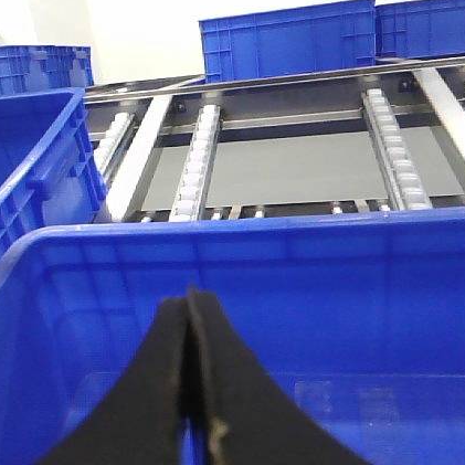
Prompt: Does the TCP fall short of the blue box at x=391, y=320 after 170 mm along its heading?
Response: yes

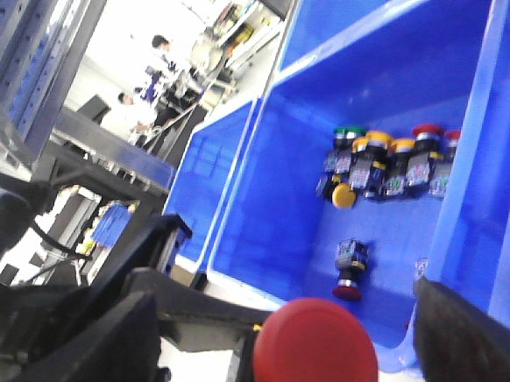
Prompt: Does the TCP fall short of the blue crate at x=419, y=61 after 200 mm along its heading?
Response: yes

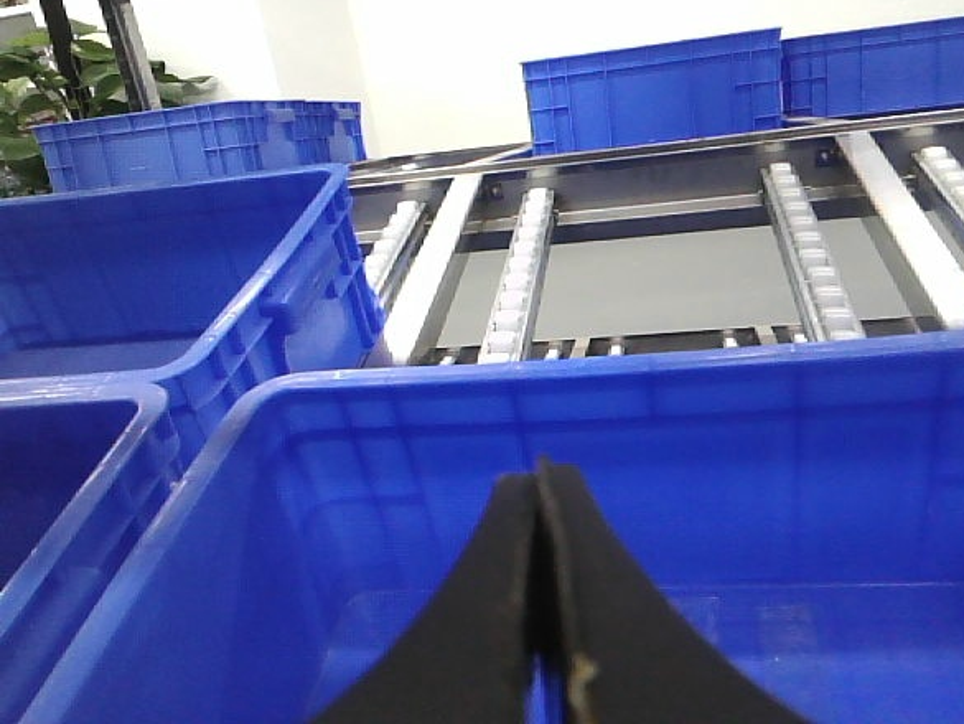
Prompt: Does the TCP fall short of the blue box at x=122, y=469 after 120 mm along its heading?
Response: yes

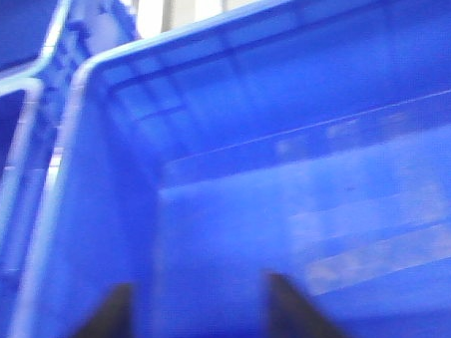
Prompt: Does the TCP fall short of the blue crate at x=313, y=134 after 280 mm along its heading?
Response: yes

